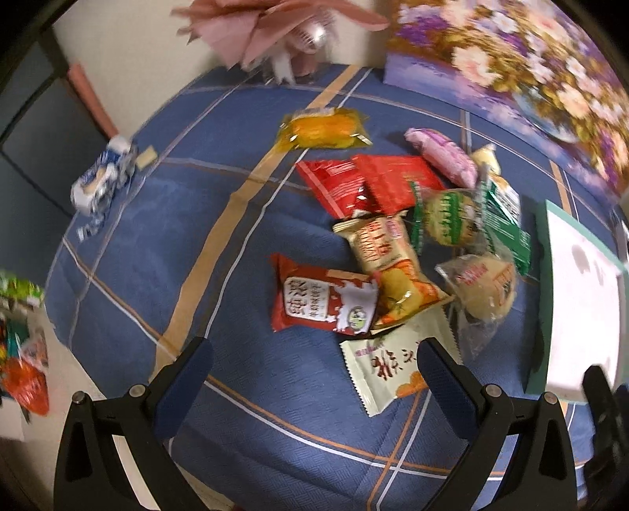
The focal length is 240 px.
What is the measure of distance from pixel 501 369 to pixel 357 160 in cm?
23.3

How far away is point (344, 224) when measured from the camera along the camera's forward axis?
210 mm

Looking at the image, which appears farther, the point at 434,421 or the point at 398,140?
the point at 398,140

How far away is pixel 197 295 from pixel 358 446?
198mm

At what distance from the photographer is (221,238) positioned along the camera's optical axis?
23.4 centimetres

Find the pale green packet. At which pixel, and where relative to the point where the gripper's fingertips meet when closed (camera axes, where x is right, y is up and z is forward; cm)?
[387, 368], offset (5.3, -3.7, 2.8)

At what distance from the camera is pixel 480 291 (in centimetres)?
14.4

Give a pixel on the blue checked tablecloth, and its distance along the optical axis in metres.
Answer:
(243, 393), 0.178 metres

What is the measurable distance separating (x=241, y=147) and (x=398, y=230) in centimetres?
23.7

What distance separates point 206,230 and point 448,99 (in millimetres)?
442

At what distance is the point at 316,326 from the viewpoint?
0.589ft

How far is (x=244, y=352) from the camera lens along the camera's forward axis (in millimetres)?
191

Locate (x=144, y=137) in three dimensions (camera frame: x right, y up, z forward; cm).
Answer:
(-35.2, 27.6, 35.5)

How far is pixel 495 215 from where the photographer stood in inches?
7.40

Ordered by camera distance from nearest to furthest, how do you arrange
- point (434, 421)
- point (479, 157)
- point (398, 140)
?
point (434, 421) < point (479, 157) < point (398, 140)

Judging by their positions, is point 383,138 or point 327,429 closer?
point 327,429

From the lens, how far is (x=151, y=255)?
0.779 feet

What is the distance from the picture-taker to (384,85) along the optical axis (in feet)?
1.08

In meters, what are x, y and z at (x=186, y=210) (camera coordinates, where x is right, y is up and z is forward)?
(-0.151, 0.071, 0.255)
